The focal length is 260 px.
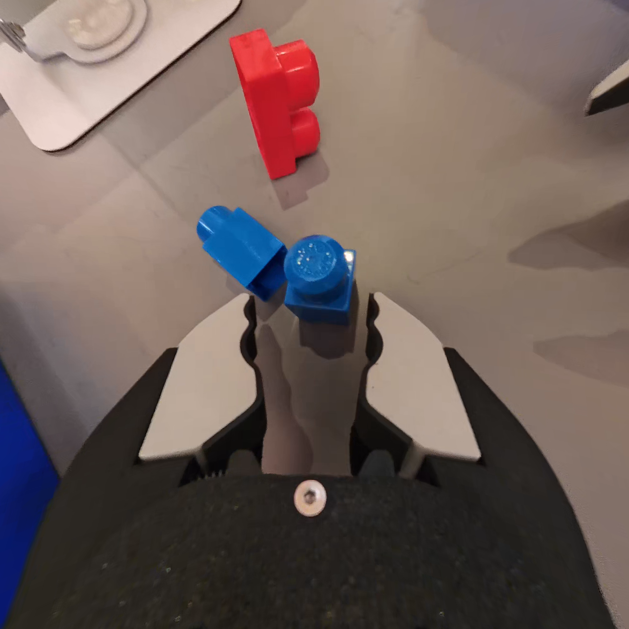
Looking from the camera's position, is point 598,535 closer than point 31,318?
Yes

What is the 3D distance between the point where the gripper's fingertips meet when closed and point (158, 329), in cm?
11.0

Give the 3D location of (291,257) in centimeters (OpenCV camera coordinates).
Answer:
(-0.9, -2.3, 10.7)

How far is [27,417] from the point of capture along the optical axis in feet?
0.569

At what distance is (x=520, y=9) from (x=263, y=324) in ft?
0.926

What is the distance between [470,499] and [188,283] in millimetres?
183

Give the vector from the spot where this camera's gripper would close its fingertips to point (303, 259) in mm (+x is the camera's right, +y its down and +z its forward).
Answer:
(-3, -12, -37)

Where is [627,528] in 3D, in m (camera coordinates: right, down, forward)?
(0.141, 0.096, 0.119)

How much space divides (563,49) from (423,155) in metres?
0.116

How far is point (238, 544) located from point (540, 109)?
0.260 metres

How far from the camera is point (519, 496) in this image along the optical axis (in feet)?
0.173

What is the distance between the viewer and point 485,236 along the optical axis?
0.512ft

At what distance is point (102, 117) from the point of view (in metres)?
0.221

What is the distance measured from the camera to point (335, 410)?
149 millimetres

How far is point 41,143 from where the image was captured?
0.224 m

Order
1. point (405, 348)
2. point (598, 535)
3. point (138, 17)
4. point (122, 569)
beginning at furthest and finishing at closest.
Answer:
point (138, 17)
point (598, 535)
point (405, 348)
point (122, 569)

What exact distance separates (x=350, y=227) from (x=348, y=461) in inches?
5.44

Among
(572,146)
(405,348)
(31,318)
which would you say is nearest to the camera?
(405,348)

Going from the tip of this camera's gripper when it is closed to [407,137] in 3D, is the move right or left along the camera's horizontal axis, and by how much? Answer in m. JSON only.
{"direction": "right", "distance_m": 0.064}

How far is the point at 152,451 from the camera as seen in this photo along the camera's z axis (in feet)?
0.197

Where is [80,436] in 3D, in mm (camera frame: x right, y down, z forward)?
(-149, 78, 168)

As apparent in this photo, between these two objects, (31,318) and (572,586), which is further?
(31,318)

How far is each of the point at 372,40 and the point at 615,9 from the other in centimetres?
15.6

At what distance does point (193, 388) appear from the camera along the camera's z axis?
0.248 feet

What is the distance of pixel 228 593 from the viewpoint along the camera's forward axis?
1.52 inches

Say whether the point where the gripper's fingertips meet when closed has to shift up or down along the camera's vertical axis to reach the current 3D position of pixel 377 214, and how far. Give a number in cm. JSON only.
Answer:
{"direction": "up", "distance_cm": 5.5}
